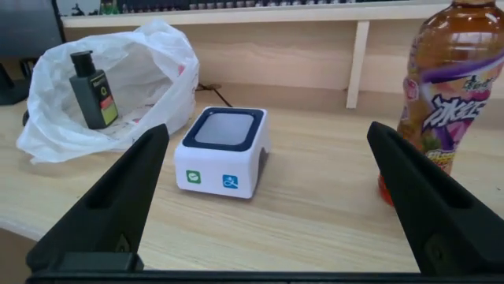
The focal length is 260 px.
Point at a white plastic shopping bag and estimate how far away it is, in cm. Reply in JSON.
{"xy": [127, 59], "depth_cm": 56.8}
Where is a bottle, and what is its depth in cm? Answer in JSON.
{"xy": [457, 47], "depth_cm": 18.7}
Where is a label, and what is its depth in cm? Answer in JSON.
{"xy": [446, 95], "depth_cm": 19.9}
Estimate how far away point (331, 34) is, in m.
0.533
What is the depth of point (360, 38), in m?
0.436
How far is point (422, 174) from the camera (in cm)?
8.9
